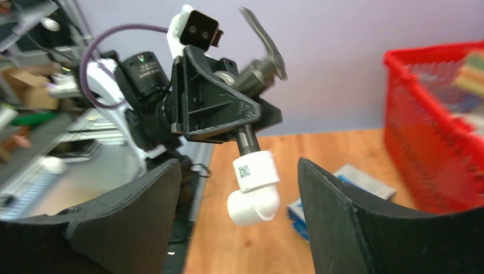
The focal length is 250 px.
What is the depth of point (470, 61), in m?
0.46
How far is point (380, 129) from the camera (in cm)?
68.6
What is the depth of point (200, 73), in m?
0.24
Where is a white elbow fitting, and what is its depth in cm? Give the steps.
Position in the image: (253, 202)
Edge pixels: (252, 153), (254, 223)
Span in pixels = sqrt((254 - 252)**2 + (223 - 153)**2) = 70 px
Real span ~ 5.8 cm
Distance = focal length * real span / span in pixels = 250 * 5.8 / 70 = 20.7 cm
